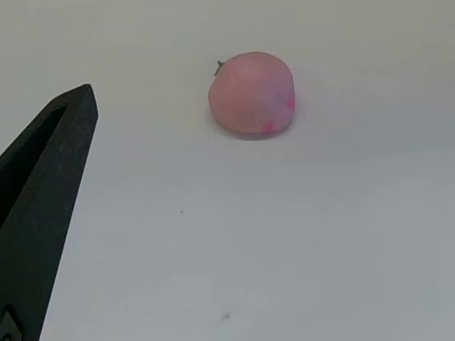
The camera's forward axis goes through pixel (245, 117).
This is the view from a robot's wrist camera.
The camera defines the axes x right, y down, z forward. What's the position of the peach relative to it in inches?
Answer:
(0.2, -0.8, 13.3)
